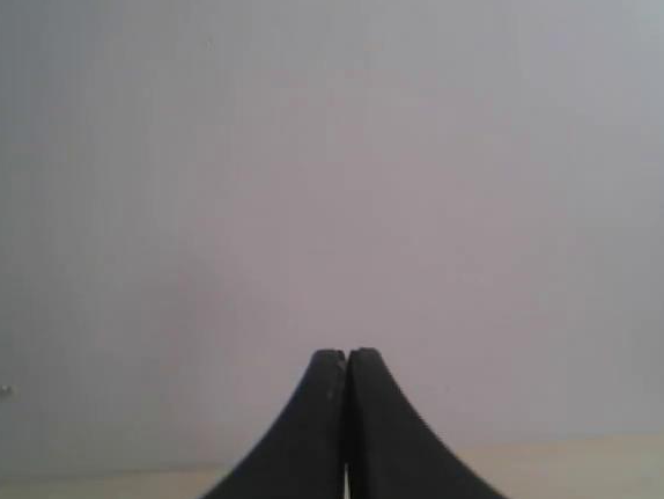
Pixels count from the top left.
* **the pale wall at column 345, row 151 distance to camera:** 60.6 cm
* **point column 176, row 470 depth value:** 71.4 cm
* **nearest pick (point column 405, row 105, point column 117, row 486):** point column 405, row 105
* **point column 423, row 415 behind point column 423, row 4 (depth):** 11.4 cm
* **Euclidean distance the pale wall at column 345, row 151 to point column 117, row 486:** 48.5 cm
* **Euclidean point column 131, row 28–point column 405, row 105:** 28.7 cm
